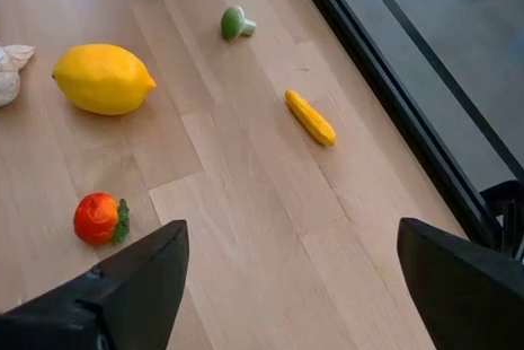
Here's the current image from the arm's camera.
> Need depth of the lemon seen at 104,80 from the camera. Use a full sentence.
The camera sees the lemon seen at 104,80 at a depth of 25.9cm.
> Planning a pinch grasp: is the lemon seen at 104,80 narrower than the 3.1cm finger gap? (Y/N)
N
